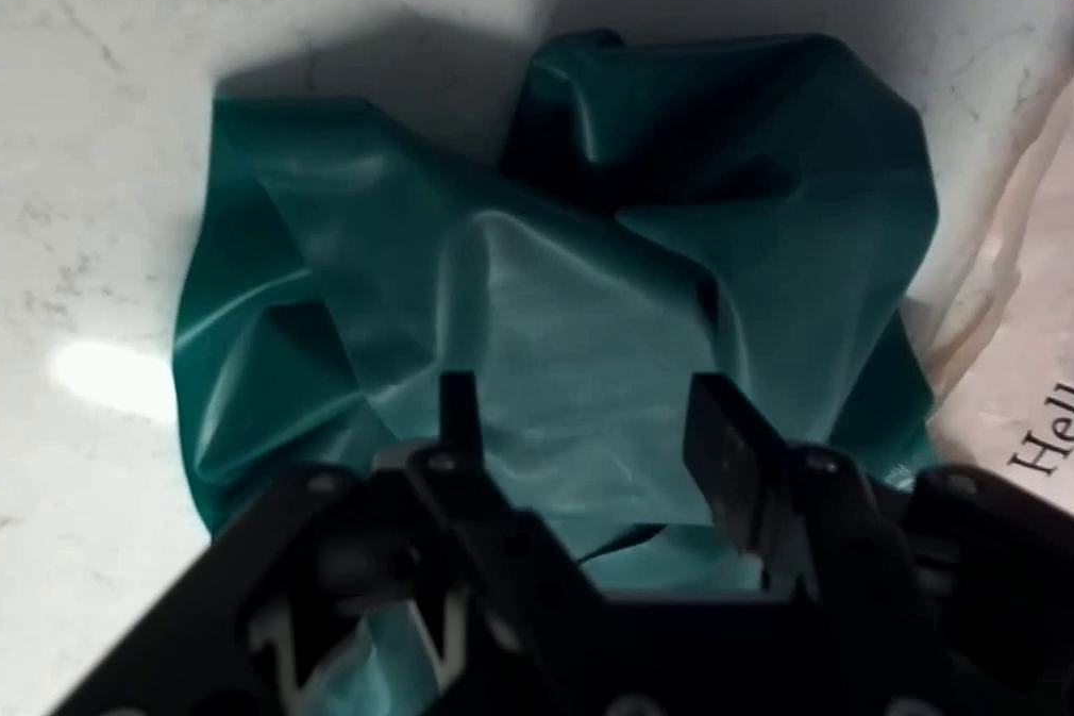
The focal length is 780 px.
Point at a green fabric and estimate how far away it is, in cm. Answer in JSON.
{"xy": [689, 235], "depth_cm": 17.1}
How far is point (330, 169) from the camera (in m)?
0.182
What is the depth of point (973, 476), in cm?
11.8
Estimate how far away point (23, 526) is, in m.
0.253
